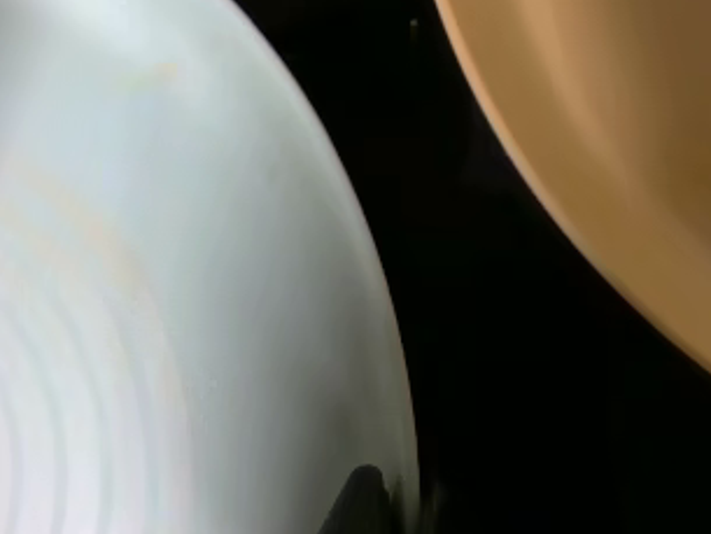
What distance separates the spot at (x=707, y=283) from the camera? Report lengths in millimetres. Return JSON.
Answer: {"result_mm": 93}
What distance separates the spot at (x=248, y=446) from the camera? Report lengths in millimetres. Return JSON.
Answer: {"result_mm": 105}
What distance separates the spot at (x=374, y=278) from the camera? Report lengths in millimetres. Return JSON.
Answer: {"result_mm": 97}
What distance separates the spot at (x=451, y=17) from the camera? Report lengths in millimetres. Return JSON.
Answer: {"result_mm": 96}
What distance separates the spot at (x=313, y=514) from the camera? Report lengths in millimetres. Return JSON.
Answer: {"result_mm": 101}
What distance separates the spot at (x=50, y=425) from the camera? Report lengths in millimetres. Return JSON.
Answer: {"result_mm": 115}
